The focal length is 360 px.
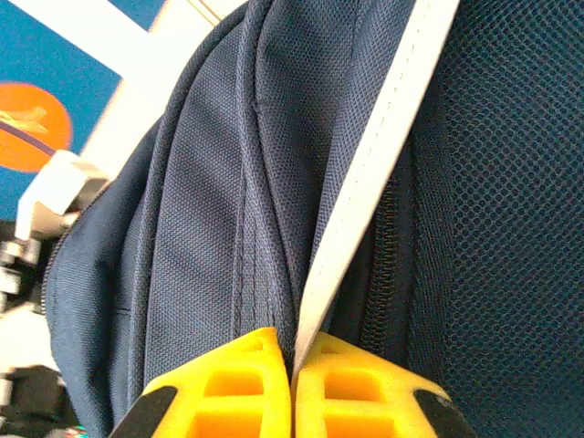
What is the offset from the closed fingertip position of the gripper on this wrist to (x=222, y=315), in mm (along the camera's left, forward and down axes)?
(22, 16, -4)

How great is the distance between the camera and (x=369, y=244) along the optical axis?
9.7cm

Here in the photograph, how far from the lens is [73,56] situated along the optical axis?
0.684 metres

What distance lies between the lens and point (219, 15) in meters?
0.829

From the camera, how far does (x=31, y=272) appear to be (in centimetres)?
28.3

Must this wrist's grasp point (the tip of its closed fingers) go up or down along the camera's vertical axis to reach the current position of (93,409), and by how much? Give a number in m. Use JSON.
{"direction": "down", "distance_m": 0.042}

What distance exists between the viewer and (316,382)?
0.214 ft

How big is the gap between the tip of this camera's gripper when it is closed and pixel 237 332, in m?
0.020

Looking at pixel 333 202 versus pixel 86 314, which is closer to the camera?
pixel 333 202

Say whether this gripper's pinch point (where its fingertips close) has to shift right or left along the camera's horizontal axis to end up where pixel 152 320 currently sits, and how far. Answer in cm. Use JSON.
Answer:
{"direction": "left", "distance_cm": 4.7}

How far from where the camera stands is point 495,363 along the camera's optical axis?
0.097 meters

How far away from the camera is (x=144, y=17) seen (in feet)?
2.453

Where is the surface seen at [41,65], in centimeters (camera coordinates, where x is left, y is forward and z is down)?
(46.1, 65.7, -28.5)

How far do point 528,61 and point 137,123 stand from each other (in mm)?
827

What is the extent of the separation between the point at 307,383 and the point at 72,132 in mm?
817

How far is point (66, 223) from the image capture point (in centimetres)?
30.0

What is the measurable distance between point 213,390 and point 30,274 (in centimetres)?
29.1

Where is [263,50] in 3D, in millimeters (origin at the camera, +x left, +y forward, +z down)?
(7, 99, -47)

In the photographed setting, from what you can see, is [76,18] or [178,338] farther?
[76,18]

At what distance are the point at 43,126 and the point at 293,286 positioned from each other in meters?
0.791

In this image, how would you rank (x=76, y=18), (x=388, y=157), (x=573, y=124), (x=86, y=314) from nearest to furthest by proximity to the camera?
(x=388, y=157), (x=573, y=124), (x=86, y=314), (x=76, y=18)

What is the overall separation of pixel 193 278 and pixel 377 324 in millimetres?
57

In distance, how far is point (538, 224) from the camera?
97 millimetres

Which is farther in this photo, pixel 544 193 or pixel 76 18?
pixel 76 18

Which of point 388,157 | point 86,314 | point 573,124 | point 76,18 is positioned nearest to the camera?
point 388,157

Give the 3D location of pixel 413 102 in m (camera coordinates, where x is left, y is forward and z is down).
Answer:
(-0.024, 0.070, -0.023)

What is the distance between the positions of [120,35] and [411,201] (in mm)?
824
